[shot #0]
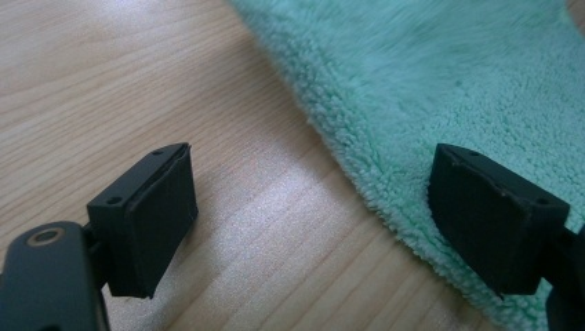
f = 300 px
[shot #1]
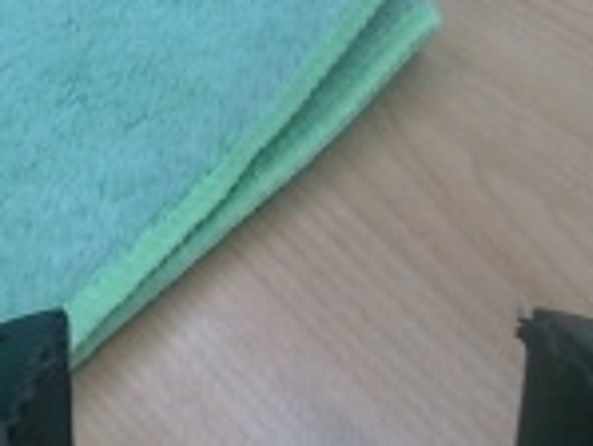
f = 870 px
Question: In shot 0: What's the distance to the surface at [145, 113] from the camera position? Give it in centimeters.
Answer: Depth: 11.7cm.

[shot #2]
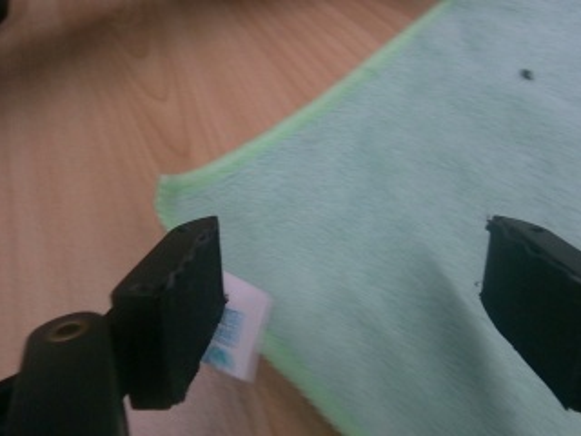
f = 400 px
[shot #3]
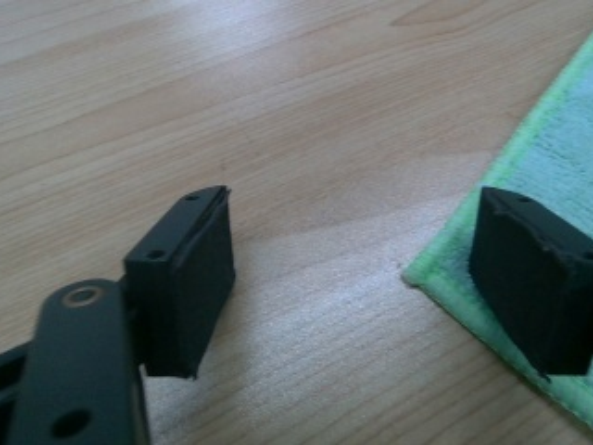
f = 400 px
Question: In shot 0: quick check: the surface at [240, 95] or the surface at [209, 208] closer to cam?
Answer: Should be the surface at [209, 208].

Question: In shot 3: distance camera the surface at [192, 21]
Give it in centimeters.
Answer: About 15.2cm.

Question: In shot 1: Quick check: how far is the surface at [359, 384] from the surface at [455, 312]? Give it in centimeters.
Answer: Roughly 2.2cm.

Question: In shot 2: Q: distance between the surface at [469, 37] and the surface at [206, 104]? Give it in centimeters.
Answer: 12.9cm

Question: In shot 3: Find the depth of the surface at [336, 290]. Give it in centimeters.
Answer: I'd estimate 10.3cm.

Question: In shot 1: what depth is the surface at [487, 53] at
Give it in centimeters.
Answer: About 18.5cm from the camera.

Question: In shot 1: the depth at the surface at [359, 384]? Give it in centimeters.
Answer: It's about 14.3cm away.

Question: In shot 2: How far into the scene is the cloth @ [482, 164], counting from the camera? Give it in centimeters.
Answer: About 14.6cm from the camera.

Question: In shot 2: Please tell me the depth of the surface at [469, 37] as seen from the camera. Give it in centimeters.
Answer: 18.0cm.

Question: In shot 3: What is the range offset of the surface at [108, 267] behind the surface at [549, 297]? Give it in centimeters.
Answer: Roughly 4.3cm.

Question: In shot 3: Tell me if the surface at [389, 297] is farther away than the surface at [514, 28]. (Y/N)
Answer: N

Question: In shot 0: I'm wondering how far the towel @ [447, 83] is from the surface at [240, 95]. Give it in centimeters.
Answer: That's roughly 8.1cm.

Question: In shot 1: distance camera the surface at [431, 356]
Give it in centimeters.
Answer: It's 14.6cm away.

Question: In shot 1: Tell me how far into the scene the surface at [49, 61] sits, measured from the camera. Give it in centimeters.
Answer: About 17.1cm.

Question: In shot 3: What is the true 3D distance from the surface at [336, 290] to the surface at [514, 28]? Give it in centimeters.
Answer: It's about 12.2cm.

